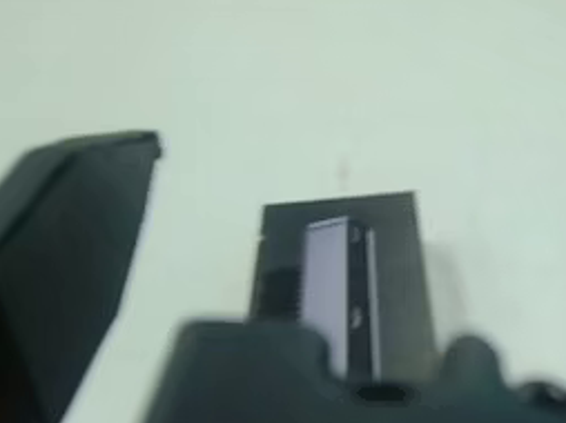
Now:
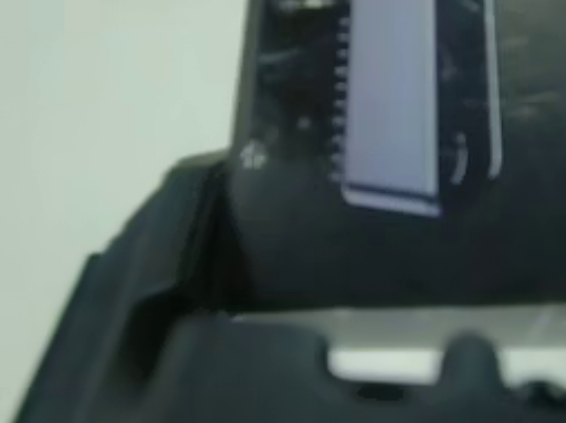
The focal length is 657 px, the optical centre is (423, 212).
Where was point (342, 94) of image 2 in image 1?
out of view
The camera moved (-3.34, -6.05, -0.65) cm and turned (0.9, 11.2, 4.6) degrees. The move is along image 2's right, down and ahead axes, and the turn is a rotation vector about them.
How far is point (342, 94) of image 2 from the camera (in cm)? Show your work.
In image 1: out of view, so can't triangulate
Depth by eye ≈ 9.6 cm
